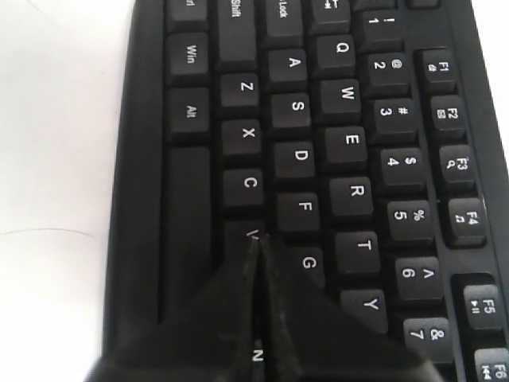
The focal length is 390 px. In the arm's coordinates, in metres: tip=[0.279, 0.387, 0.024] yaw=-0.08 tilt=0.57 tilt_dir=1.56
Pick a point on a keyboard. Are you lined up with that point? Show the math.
Keyboard: at (329, 126)
Spot straight below the gripper: (259, 283)
Gap right in the image ≈ 0.026 m
Gap up in the image ≈ 0.057 m
Image right, in the arm's axes = (cos(yaw), sin(yaw)) = (cos(-0.08), sin(-0.08)) = (0.997, -0.080)
Image up, in the arm's axes = (-sin(yaw), cos(yaw)) = (0.080, 0.997)
Move = gap right · image right + gap up · image up = 0.026 · (0.997, -0.080) + 0.057 · (0.080, 0.997) = (0.030, 0.055) m
Goal = tip + move = (0.279, 0.387) + (0.030, 0.055) = (0.309, 0.442) m
Distance to move = √(0.030² + 0.055²) = 0.063 m
Lined up (within 0.02 m)? 0.063 ≥ 0.02, so no
